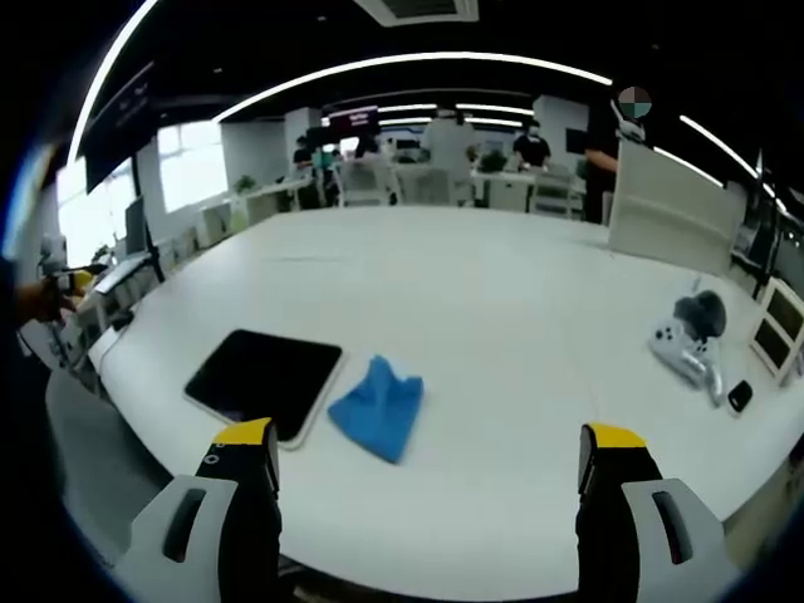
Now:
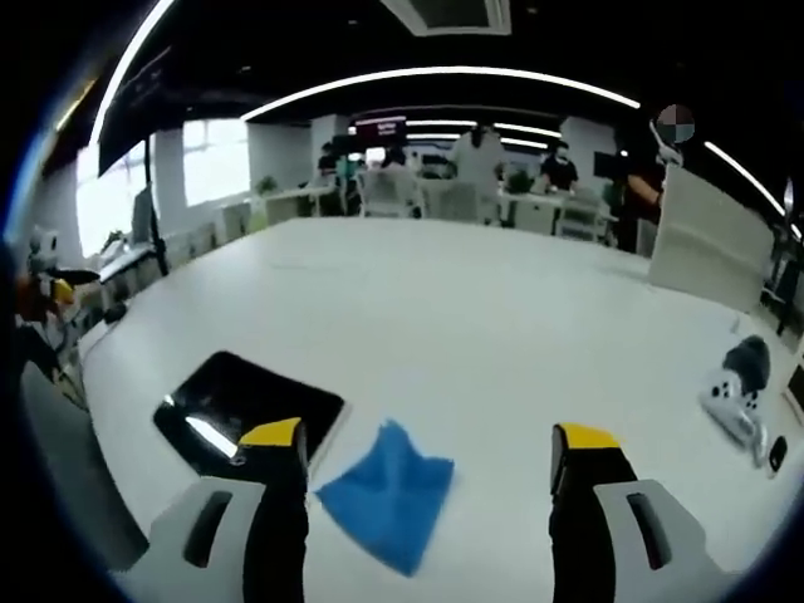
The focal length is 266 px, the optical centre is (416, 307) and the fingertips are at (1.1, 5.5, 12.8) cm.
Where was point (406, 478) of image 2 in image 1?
[390, 396]
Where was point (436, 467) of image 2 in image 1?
[411, 384]
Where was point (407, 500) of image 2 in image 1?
[391, 411]
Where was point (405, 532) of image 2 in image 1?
[390, 433]
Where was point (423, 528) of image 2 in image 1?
[404, 428]
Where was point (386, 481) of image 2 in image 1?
[376, 398]
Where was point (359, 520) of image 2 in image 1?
[357, 426]
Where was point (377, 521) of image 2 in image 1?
[370, 426]
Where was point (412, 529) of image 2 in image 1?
[395, 430]
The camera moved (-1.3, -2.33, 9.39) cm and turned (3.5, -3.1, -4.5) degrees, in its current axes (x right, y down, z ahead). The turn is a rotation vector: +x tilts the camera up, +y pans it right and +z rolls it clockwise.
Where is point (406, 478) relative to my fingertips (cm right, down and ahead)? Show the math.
Same point in image 1: (390, 396)
Lens distortion: too large to triangulate
Depth ≈ 16.9 cm
Right of the camera ≈ -0.8 cm
Down from the camera ≈ 12.8 cm
From the fingertips = (right, down, depth) − fingertips = (-0.8, 12.8, 16.9) − (1.1, 5.5, 12.8) = (-1.9, 7.3, 4.1) cm
Between the fingers? no
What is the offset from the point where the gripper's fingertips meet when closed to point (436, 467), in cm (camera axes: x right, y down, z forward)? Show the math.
Same point in image 1: (411, 384)
Lens distortion: too large to triangulate
Depth ≈ 17.6 cm
Right of the camera ≈ 1.5 cm
Down from the camera ≈ 12.2 cm
From the fingertips = (right, down, depth) − fingertips = (1.5, 12.2, 17.6) − (1.1, 5.5, 12.8) = (0.4, 6.7, 4.8) cm
Between the fingers? no
